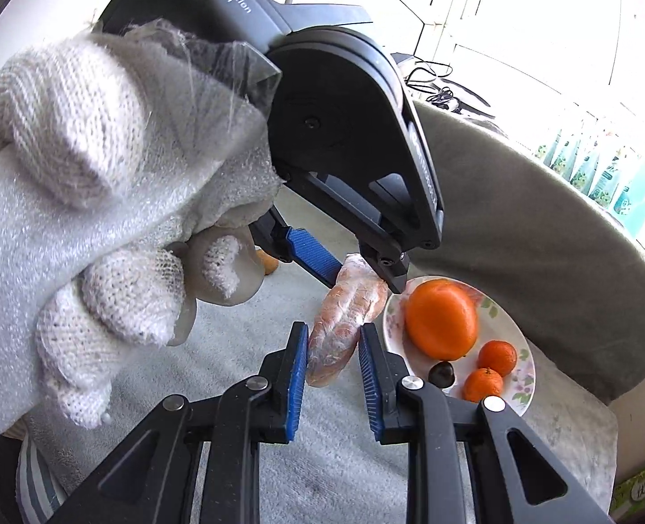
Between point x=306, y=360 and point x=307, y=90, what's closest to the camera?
Point x=307, y=90.
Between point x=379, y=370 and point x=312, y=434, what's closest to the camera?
Point x=379, y=370.
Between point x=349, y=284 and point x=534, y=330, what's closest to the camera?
Point x=349, y=284.
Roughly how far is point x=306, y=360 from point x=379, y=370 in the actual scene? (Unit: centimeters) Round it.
3 centimeters.
